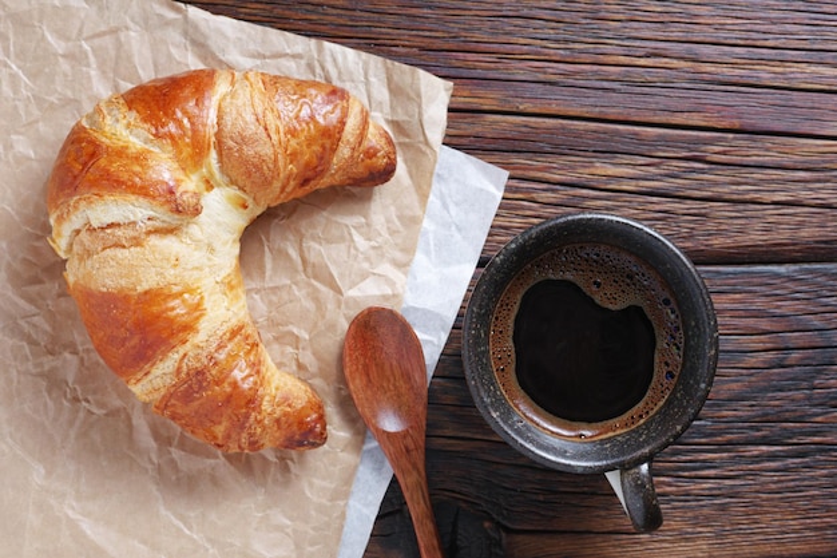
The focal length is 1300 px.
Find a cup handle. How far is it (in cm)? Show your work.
Position in the image: (638, 497)
Endpoints: (625, 469), (653, 530)
Size in the image = √((653 - 625)² + (530 - 469)²) = 67 px
True size ≈ 2.3 cm
Distance = focal length · true size / size in the image = 1300 · 2.3 / 67 = 44.6 cm
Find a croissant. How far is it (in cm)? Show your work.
Position in the image: (189, 230)
Endpoints: (181, 426), (218, 72)
Size in the image = √((218 - 181)² + (426 - 72)²) = 356 px
True size ≈ 12.0 cm
Distance = focal length · true size / size in the image = 1300 · 12.0 / 356 = 43.8 cm
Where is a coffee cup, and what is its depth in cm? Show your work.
Position in the image: (591, 351)
Endpoints: (554, 220), (645, 530)
Size in the image = √((645 - 554)² + (530 - 220)²) = 323 px
True size ≈ 11.4 cm
Distance = focal length · true size / size in the image = 1300 · 11.4 / 323 = 45.9 cm
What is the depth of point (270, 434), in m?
0.454
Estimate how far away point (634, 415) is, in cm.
46.1
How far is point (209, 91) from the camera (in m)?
0.440
